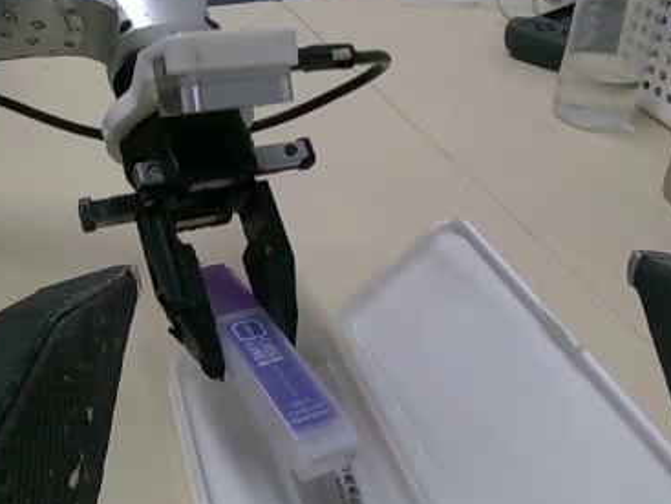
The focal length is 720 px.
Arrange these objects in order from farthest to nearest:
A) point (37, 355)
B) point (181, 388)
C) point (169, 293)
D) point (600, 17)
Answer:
point (600, 17) → point (181, 388) → point (169, 293) → point (37, 355)

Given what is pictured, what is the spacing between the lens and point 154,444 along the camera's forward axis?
325mm

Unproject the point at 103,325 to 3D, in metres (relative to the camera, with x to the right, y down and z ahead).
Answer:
(-0.028, 0.009, 0.088)

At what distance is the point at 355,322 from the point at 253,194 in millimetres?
92

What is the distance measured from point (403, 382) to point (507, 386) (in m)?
0.052

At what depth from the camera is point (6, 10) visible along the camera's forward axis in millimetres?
297

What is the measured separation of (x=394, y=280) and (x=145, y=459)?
0.145 metres

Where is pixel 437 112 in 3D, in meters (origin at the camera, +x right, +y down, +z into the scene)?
(0.088, -0.120, 0.610)

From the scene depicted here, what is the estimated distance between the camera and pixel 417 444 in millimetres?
315

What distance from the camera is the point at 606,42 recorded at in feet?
1.827

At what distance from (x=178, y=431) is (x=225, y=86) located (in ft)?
0.553

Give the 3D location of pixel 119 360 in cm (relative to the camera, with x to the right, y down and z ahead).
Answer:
(-2.9, 1.5, 9.6)

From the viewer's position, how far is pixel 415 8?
0.829 meters

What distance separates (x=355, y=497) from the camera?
0.991ft

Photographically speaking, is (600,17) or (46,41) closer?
(46,41)

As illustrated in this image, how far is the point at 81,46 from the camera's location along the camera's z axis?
0.313 m

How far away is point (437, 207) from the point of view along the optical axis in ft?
1.619

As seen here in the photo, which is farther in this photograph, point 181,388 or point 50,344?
point 181,388

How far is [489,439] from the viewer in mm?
296

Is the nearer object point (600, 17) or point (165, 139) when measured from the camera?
point (165, 139)

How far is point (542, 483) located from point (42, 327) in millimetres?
242

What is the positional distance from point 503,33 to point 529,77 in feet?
0.384

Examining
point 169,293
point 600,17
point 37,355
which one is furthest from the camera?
point 600,17
